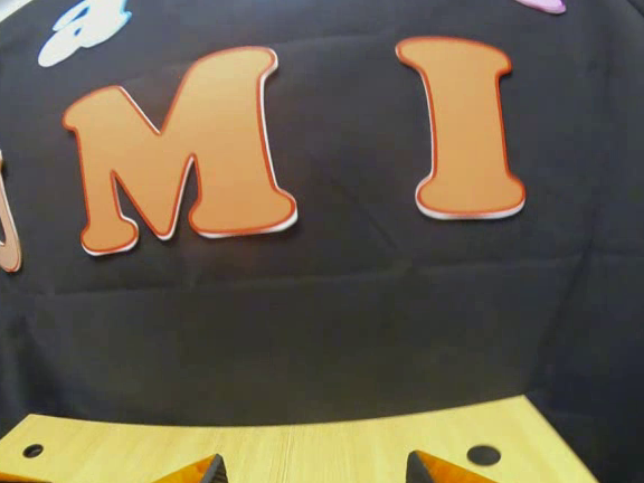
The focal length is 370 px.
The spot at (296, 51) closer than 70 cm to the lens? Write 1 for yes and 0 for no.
1

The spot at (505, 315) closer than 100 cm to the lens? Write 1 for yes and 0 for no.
1

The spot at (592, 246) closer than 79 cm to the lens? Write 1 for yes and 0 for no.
1

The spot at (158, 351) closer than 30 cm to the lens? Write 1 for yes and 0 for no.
0

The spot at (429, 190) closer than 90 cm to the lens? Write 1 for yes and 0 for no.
1

